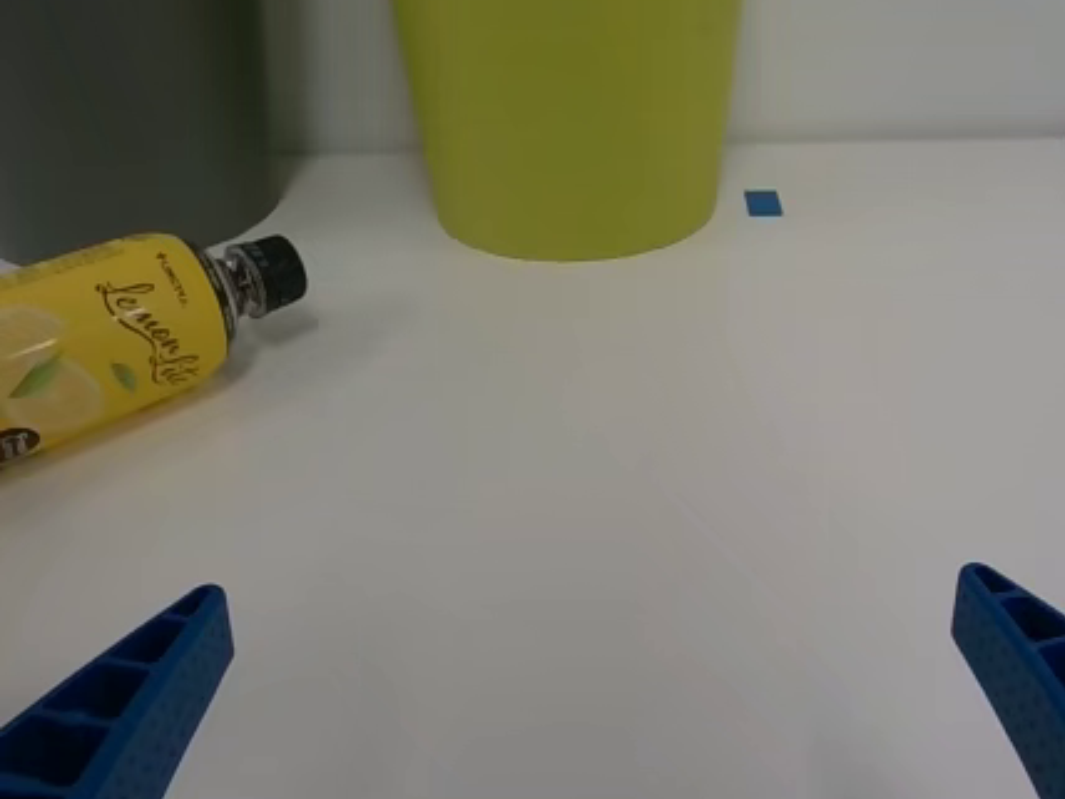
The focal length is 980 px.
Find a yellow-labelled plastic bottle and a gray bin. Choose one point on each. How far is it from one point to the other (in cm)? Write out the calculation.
Yellow-labelled plastic bottle: at (93, 337), depth ~ 34.0 cm
Gray bin: at (130, 23), depth ~ 45.4 cm
Gap across the image ~ 15.1 cm
Depth gap = 45.4 - 34.0 = 11.4 cm
Distance = sqrt(gap across the image**2 + depth gap**2) = sqrt(15.1**2 + 11.4**2) = 18.9 cm
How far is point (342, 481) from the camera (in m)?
0.339
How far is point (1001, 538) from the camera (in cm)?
30.2
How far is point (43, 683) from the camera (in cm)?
26.2
